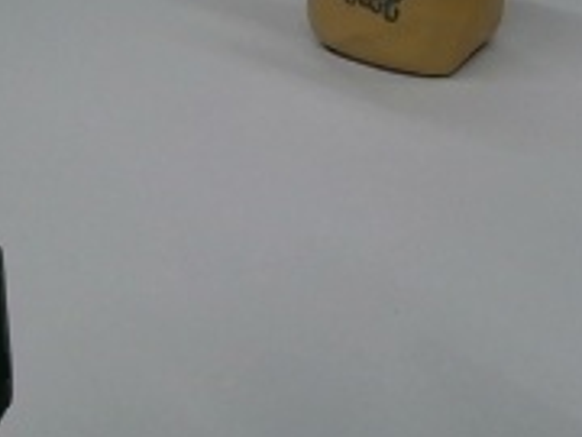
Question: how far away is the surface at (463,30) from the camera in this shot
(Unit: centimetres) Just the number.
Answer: 29.3

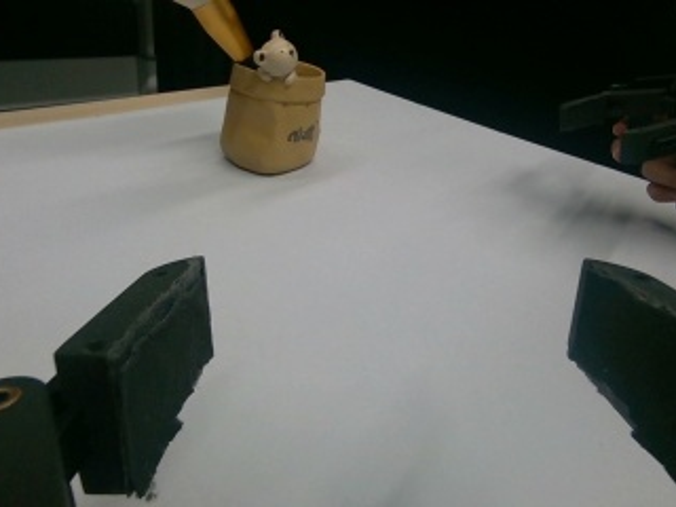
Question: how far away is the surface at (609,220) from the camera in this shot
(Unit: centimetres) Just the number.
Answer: 41.4

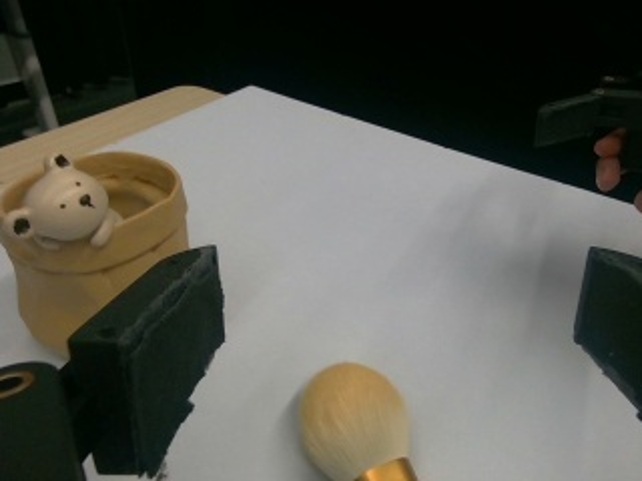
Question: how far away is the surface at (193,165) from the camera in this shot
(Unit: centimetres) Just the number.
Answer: 38.4

